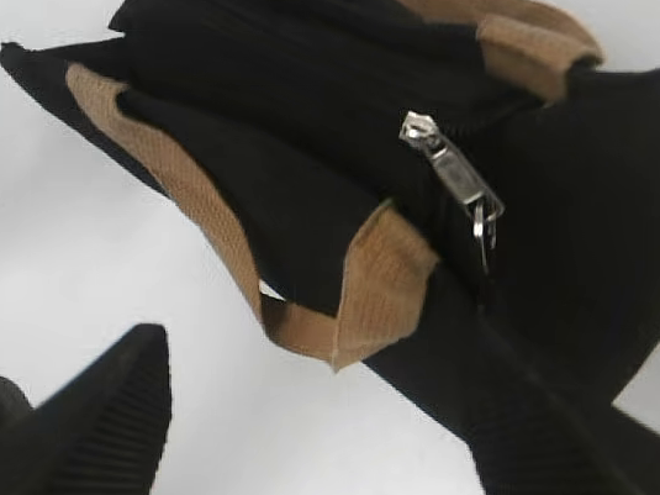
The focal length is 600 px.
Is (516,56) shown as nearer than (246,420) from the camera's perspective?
Yes

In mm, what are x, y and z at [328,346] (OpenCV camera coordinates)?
(-1, 45, 276)

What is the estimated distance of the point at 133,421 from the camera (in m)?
0.10

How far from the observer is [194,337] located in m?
0.39

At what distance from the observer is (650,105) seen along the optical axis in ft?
0.45

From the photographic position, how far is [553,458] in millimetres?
81

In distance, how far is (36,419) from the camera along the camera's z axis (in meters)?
0.08

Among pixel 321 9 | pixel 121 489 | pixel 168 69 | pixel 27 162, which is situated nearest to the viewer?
pixel 121 489

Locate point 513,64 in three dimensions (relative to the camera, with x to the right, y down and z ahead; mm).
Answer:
(46, -46, 154)

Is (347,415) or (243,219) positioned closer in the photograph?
(243,219)

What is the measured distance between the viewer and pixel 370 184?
0.18 meters

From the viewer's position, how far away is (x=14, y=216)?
18.72 inches

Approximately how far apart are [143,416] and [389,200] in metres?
0.10

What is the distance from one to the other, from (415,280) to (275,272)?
13.2 centimetres

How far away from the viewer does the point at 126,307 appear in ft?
1.36

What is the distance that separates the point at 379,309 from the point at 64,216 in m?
0.34

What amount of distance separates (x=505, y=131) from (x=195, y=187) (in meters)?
0.14

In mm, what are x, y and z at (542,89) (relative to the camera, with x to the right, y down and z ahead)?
(53, -40, 153)

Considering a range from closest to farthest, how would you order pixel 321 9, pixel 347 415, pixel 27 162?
pixel 321 9, pixel 347 415, pixel 27 162

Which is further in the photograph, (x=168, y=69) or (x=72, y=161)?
(x=72, y=161)

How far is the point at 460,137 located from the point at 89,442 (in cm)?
12.0

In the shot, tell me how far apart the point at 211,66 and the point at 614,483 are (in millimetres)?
173

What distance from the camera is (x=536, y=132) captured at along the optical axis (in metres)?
0.16
